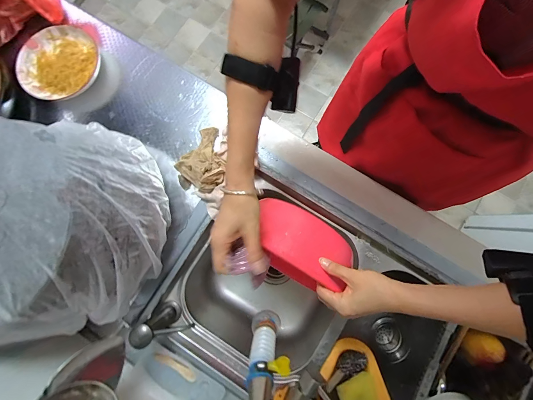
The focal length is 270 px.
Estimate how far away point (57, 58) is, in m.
0.635
